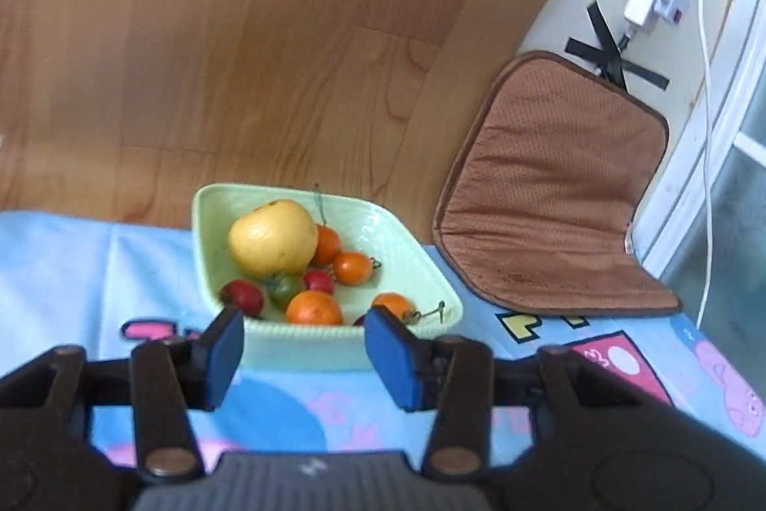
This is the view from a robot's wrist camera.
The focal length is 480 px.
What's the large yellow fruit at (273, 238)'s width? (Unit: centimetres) Something like 6.6 cm.
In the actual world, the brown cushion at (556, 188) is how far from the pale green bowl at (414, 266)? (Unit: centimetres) About 29.0 cm, straight-line.
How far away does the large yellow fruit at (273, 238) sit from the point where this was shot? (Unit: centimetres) About 33.6 cm from the camera.
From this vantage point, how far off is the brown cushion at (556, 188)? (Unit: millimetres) It's roughly 545 mm from the lens.
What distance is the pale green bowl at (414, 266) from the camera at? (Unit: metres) Depth: 0.374 m.
